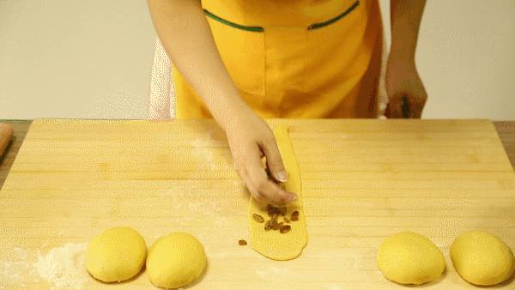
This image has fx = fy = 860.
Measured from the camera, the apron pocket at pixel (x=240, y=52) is 132 centimeters away.
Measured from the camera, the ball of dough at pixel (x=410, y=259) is 106 centimeters away.
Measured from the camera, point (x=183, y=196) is 119 centimeters away.
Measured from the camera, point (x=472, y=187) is 121 centimeters away.
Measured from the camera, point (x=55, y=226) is 113 centimeters away.
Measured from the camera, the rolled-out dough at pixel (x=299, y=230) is 114 centimeters away.
